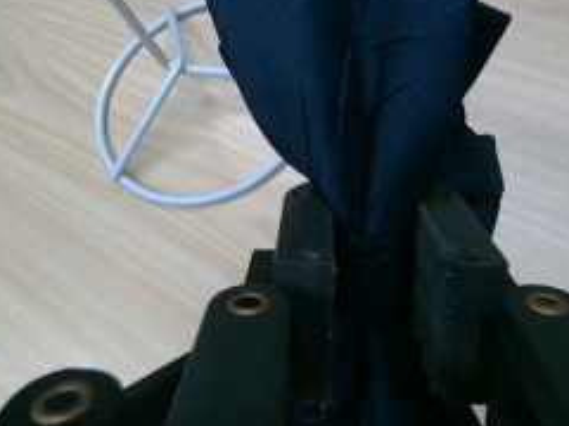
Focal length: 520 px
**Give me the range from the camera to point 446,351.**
~77 mm

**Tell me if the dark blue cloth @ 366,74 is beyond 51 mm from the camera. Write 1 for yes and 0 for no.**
1

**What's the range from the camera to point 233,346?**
~64 mm

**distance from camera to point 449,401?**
~81 mm

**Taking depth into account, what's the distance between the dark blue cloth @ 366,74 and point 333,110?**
~8 mm

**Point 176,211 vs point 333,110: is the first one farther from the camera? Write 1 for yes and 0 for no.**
1

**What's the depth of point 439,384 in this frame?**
~80 mm

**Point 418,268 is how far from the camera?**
~90 mm

